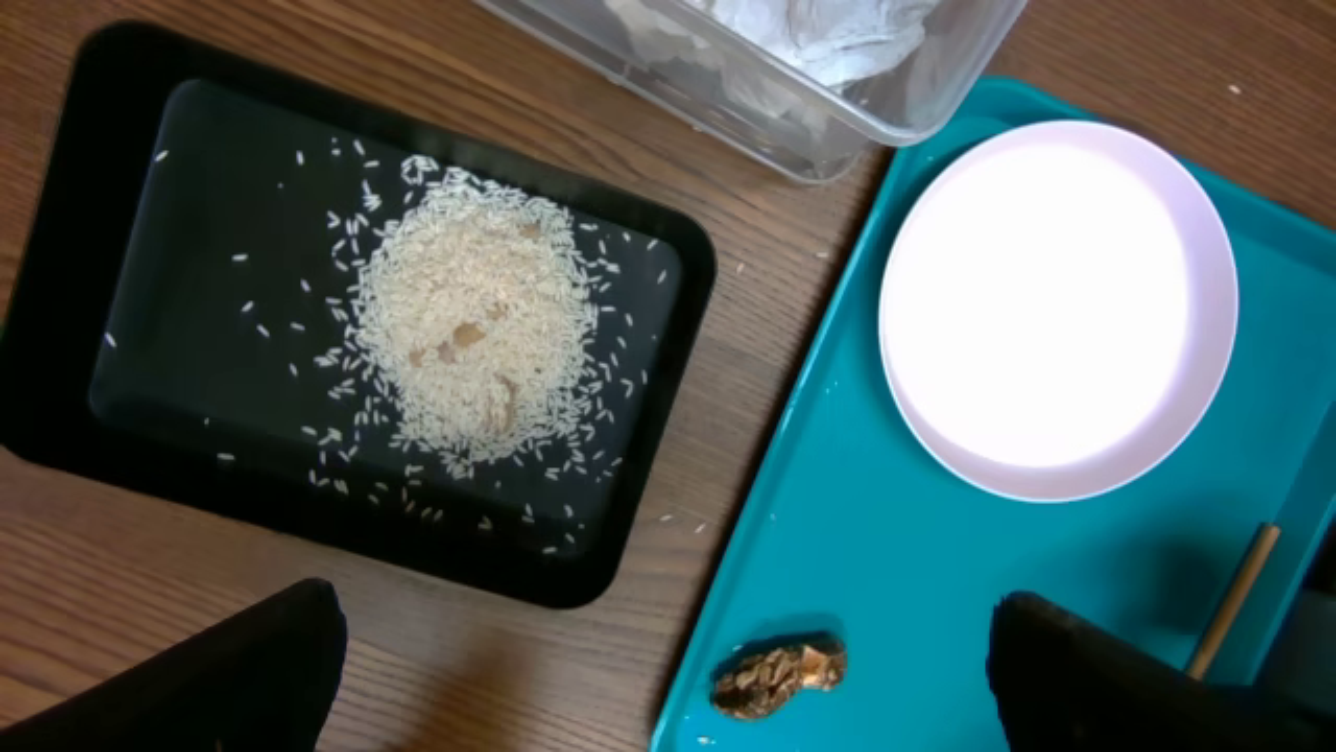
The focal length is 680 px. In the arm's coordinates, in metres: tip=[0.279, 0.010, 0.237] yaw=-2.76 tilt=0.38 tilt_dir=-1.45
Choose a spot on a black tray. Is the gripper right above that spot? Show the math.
Black tray: pixel (132, 274)
Spot straight below the gripper: (616, 404)
Offset right in the image ≈ -0.223 m
Offset up in the image ≈ 0.059 m
Image right, in the arm's axes = (cos(yaw), sin(yaw)) = (cos(-2.76), sin(-2.76)) = (-0.928, -0.372)
Image up, in the arm's axes = (-sin(yaw), cos(yaw)) = (0.372, -0.928)
Move = offset right × image right + offset up × image up = -0.223 × (-0.928, -0.372) + 0.059 × (0.372, -0.928) = (0.229, 0.028) m
Target = tip + move = (0.279, 0.010) + (0.229, 0.028) = (0.508, 0.038) m
Distance to move = √(0.229² + 0.028²) = 0.231 m
Lined up (within 0.02 m)? 0.231 ≥ 0.02, so no
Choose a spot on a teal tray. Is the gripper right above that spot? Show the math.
Teal tray: pixel (879, 554)
Spot straight below the gripper: (616, 404)
Offset right in the image ≈ 0.138 m
Offset up in the image ≈ -0.080 m
Image right, in the arm's axes = (cos(yaw), sin(yaw)) = (cos(-2.76), sin(-2.76)) = (-0.928, -0.372)
Image up, in the arm's axes = (-sin(yaw), cos(yaw)) = (0.372, -0.928)
Move = offset right × image right + offset up × image up = 0.138 × (-0.928, -0.372) + (-0.080) × (0.372, -0.928) = (-0.158, 0.023) m
Target = tip + move = (0.279, 0.010) + (-0.158, 0.023) = (0.121, 0.033) m
Distance to move = √((-0.158)² + 0.023²) = 0.160 m
Lined up (within 0.02 m)? 0.160 ≥ 0.02, so no
